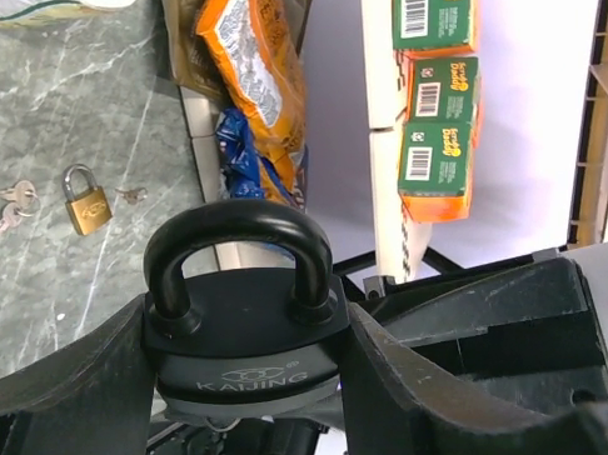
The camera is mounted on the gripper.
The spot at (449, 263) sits 27.8 in from the camera.
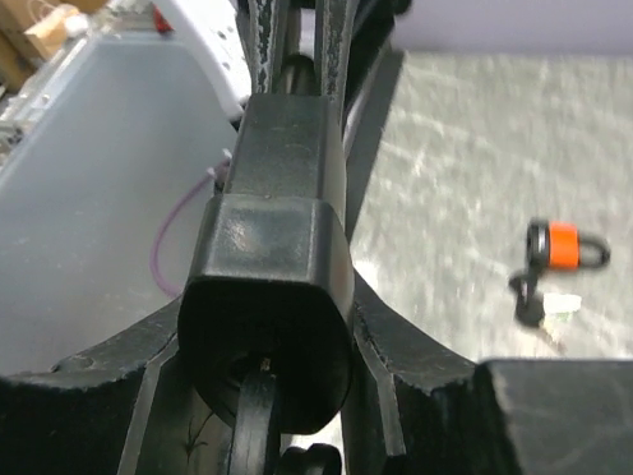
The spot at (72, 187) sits 26.3 in from the camera.
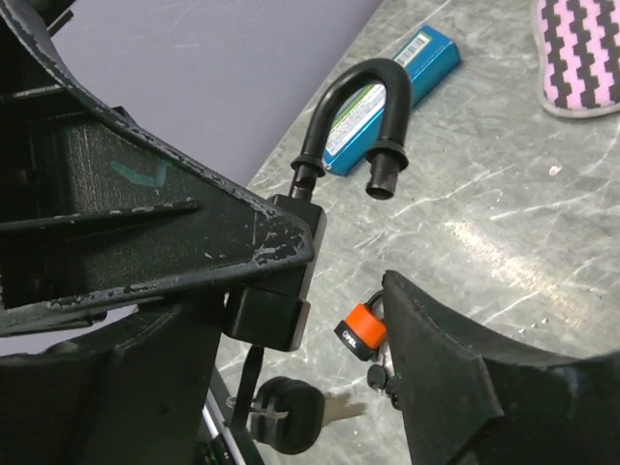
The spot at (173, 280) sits 4.1 in from the camera.
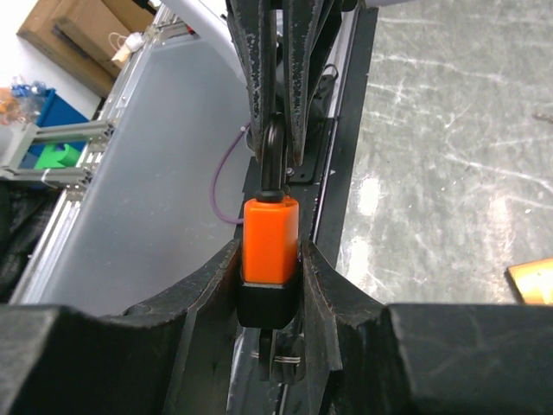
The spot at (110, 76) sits 89.0 in from the camera.
